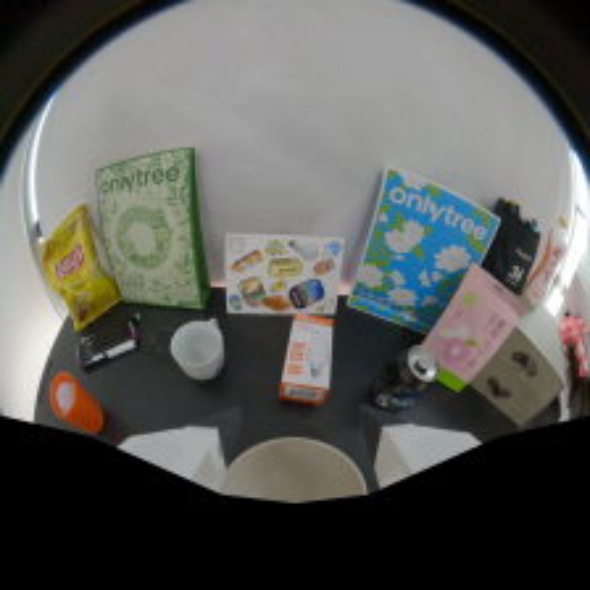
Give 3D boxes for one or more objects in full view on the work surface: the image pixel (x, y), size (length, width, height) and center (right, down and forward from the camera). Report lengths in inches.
1. black soda can: [404, 380], [2.4, 2.2, 4.3], [5.7, 5.1, 10.9] in
2. light bulb box: [306, 375], [4.8, 2.5, 2.6], [0.7, 3.8, 12.8] in
3. white mug: [198, 346], [3.1, 3.0, 2.8], [-5.4, 3.5, 12.1] in

